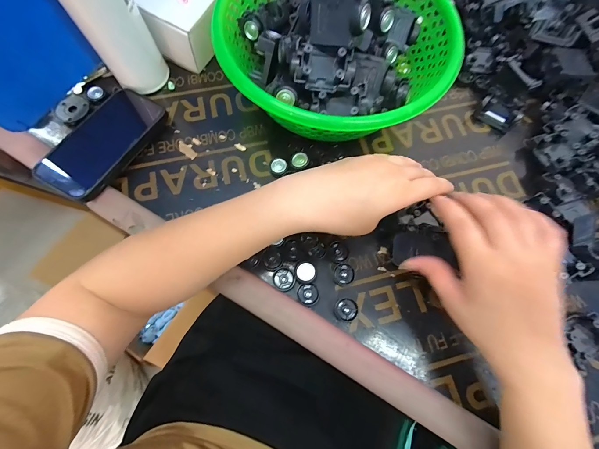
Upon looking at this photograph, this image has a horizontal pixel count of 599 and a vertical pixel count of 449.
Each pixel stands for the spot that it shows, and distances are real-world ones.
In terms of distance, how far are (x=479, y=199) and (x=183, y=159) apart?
32.0 centimetres

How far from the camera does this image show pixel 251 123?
0.353m

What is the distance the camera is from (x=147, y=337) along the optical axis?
826mm

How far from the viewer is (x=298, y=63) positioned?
0.249 m

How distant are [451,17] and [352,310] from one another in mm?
336

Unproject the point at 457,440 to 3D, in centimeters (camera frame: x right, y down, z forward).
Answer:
(14.1, 19.3, 24.0)

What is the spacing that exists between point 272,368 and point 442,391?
19.7cm

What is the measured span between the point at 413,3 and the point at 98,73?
1.347 ft

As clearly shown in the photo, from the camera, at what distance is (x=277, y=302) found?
0.876 feet

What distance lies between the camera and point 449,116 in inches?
14.46

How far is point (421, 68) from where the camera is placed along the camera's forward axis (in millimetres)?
329

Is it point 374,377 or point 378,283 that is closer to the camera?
point 374,377

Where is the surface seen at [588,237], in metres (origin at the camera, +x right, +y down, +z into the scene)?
(0.337, 0.015, 0.313)

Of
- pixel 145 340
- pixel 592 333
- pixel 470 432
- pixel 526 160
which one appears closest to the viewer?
pixel 470 432

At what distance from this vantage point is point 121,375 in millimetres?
708

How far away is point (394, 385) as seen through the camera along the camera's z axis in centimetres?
25.9

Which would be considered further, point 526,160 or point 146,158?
point 526,160

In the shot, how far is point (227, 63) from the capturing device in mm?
260

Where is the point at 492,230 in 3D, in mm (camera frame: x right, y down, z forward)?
(148, 5, 206)

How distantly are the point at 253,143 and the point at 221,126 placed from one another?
0.159ft

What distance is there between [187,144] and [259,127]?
0.094 meters

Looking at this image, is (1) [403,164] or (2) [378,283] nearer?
(1) [403,164]

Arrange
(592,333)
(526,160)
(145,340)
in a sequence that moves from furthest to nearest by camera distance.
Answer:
1. (145,340)
2. (526,160)
3. (592,333)
